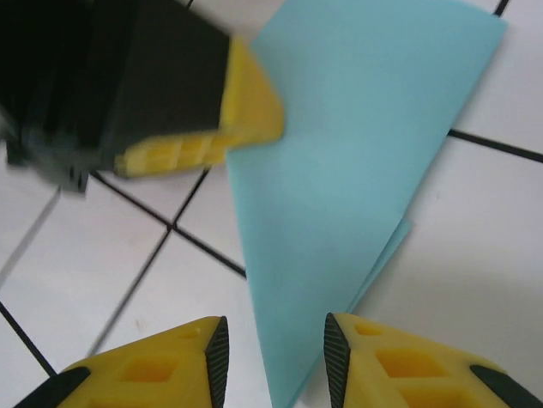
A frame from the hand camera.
[request] Please report the distance between the lens and the point at (132, 176). Measure in mm.
[reply] 138 millimetres
[request] In the actual world, the point at (132, 176) is how far from the point at (107, 189), in mm?
[reply] 90 millimetres
[request] I need to know: is the point at (77, 360) over 240 millimetres from the camera? Return a boolean.
[reply] False
[request] Tell me by how much the point at (511, 15) is farther from the camera than the point at (326, 392). Measure in mm.
[reply] 27 millimetres
[request] What's the camera's distance to the point at (107, 189), in mm?
[reply] 214 millimetres
